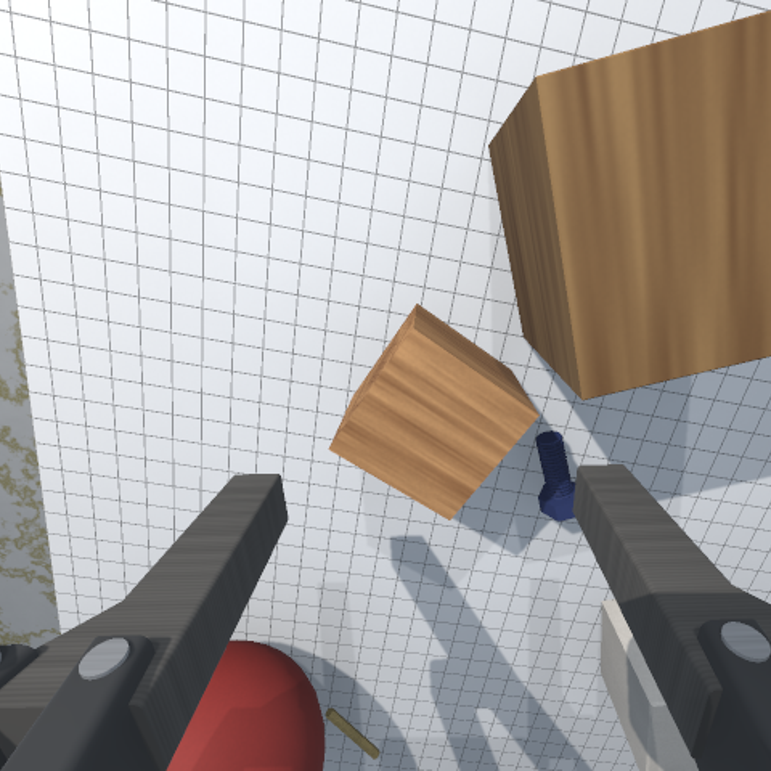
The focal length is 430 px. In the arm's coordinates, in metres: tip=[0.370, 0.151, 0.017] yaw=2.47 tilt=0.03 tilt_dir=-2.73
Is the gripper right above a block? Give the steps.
Block: pixel (434, 415)
Spot straight below the gripper: (429, 472)
Offset right in the picture ≈ 0.001 m
Offset up in the picture ≈ 0.015 m
Picture right, in the arm's axes = (cos(yaw), sin(yaw)) = (cos(2.47), sin(2.47)) = (-0.783, 0.622)
Picture up, in the arm's axes = (-sin(yaw), cos(yaw)) = (-0.622, -0.783)
Move = offset right · picture right + offset up · picture up = 0.001 · (-0.783, 0.622) + 0.015 · (-0.622, -0.783) = (-0.010, -0.011) m
Goal = tip + move = (0.370, 0.151) + (-0.010, -0.011) = (0.360, 0.140) m
Distance to move = √((-0.010)² + (-0.011)²) = 0.015 m
Lined up (within 0.02 m)? 0.015 < 0.02, so yes
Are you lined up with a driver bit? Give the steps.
Driver bit: pixel (352, 733)
Spot straight below the gripper: (429, 472)
Offset right in the picture ≈ -0.035 m
Offset up in the picture ≈ -0.138 m
Picture right, in the arm's axes = (cos(yaw), sin(yaw)) = (cos(2.47), sin(2.47)) = (-0.783, 0.622)
Picture up, in the arm's axes = (-sin(yaw), cos(yaw)) = (-0.622, -0.783)
Move = offset right · picture right + offset up · picture up = -0.035 · (-0.783, 0.622) + (-0.138) · (-0.622, -0.783) = (0.113, 0.086) m
Goal = tip + move = (0.370, 0.151) + (0.113, 0.086) = (0.483, 0.237) m
Distance to move = √(0.113² + 0.086²) = 0.142 m
Lined up (within 0.02 m)? 0.142 ≥ 0.02, so no
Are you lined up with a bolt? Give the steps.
Bolt: pixel (556, 477)
Spot straight below the gripper: (429, 472)
Offset right in the picture ≈ 0.038 m
Offset up in the picture ≈ -0.017 m
Picture right, in the arm's axes = (cos(yaw), sin(yaw)) = (cos(2.47), sin(2.47)) = (-0.783, 0.622)
Picture up, in the arm's axes = (-sin(yaw), cos(yaw)) = (-0.622, -0.783)
Move = offset right · picture right + offset up · picture up = 0.038 · (-0.783, 0.622) + (-0.017) · (-0.622, -0.783) = (-0.019, 0.037) m
Goal = tip + move = (0.370, 0.151) + (-0.019, 0.037) = (0.351, 0.188) m
Distance to move = √((-0.019)² + 0.037²) = 0.042 m
Lined up (within 0.02 m)? 0.042 ≥ 0.02, so no
